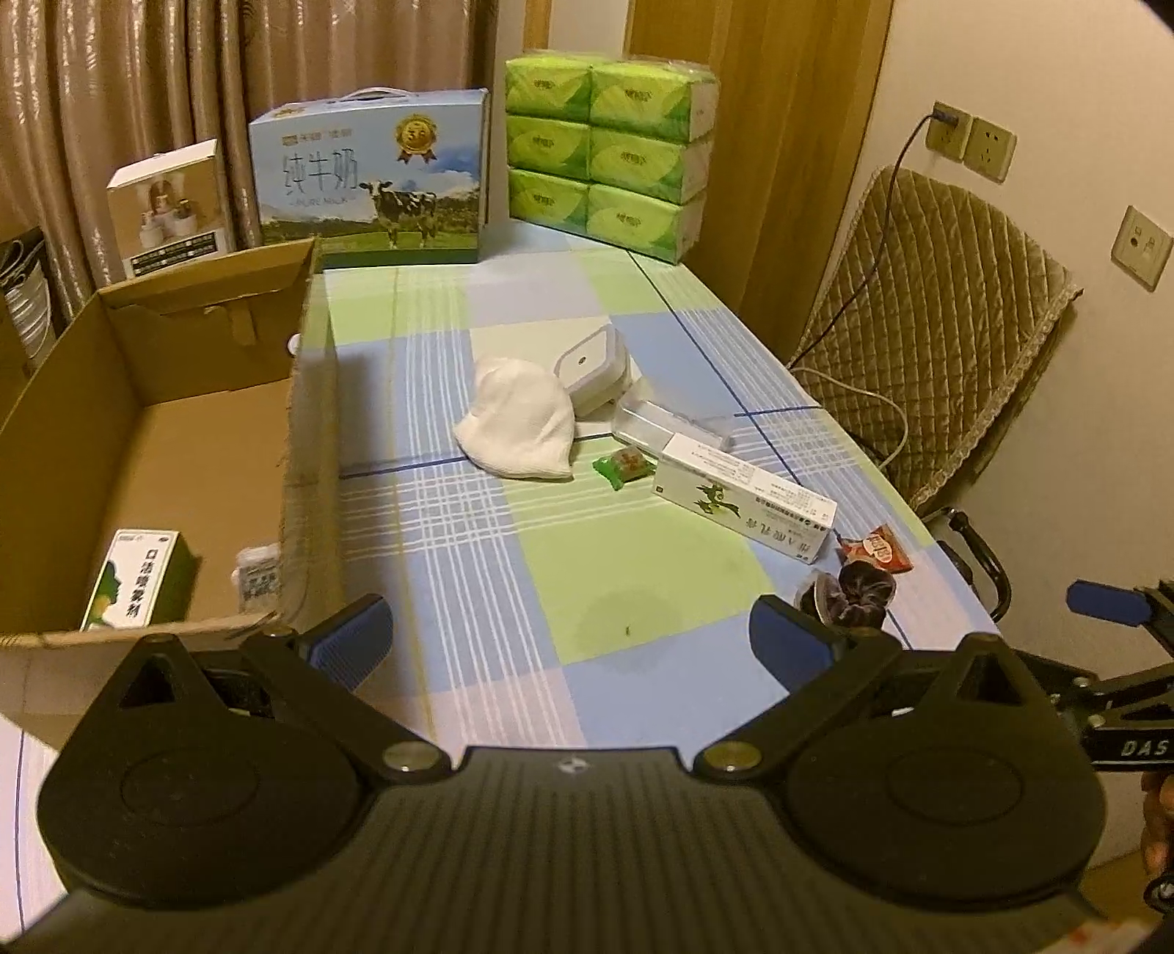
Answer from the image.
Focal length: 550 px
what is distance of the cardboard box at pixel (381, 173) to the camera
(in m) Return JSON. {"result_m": 0.522}
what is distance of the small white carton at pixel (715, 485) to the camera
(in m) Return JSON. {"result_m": 0.355}
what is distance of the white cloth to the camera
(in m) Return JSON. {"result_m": 0.385}
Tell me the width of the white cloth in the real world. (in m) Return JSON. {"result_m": 0.077}
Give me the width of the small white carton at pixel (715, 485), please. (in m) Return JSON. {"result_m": 0.046}
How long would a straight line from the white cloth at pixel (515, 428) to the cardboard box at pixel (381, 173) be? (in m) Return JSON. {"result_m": 0.373}
